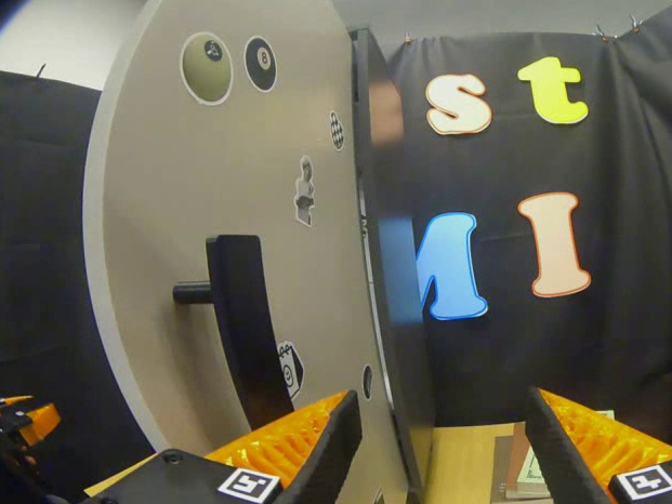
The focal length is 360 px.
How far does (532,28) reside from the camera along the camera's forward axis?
2.454 feet

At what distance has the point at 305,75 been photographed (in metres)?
0.278

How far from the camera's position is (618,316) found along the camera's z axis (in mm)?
612

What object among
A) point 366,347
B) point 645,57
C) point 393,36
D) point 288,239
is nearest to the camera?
point 288,239

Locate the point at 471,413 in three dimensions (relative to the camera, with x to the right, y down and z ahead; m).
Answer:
(0.326, 0.493, 0.760)

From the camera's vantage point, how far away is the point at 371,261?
0.404m

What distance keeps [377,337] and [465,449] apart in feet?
1.647

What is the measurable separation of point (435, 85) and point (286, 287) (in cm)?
88.0

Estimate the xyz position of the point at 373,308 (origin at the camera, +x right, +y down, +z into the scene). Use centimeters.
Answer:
(4.5, 7.9, 41.3)

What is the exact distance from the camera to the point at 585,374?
2.124 ft

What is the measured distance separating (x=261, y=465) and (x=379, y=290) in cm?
32.6

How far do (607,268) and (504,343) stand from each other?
1.127ft

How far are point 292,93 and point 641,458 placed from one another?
12.82 inches

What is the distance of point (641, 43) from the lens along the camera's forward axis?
1.603 ft

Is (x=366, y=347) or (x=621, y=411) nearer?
(x=366, y=347)

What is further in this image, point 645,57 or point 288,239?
point 645,57

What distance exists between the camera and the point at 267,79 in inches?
8.59

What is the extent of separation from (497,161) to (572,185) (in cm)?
21.1

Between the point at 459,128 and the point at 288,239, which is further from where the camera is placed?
the point at 459,128

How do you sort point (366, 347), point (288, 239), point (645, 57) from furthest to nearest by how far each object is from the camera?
point (645, 57)
point (366, 347)
point (288, 239)

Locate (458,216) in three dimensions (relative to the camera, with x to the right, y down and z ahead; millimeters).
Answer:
(298, -100, 796)

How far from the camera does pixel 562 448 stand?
7.6 centimetres

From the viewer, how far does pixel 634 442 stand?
0.062 meters
